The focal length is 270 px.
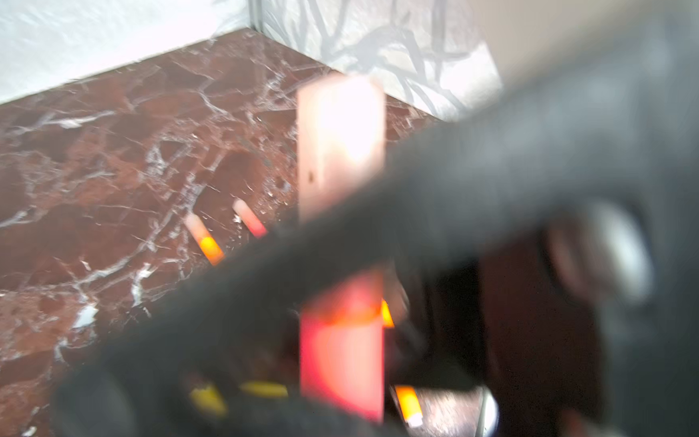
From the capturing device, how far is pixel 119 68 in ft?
1.539

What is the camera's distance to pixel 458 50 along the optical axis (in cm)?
52.4

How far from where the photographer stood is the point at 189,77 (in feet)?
1.593

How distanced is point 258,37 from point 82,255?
56.9 cm

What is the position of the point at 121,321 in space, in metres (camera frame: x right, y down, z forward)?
(-0.209, 0.088, 0.243)

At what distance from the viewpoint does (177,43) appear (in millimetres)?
564

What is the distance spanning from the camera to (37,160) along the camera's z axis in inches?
12.93

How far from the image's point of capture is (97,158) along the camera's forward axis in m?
0.346

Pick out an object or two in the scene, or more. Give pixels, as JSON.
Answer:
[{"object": "red-pink pen", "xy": [340, 349]}, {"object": "cap", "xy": [340, 148]}]

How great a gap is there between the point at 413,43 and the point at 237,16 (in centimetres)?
45.2

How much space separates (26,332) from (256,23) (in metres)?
0.737

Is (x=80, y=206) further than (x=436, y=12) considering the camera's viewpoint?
No

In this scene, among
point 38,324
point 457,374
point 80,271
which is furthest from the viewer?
point 80,271

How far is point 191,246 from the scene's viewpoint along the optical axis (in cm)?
29.7

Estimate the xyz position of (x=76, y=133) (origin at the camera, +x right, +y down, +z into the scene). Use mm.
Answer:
(-381, -111, 364)

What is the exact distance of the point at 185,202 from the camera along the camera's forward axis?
12.95 inches

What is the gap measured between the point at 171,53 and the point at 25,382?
549mm

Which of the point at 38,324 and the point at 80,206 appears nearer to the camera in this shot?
the point at 38,324
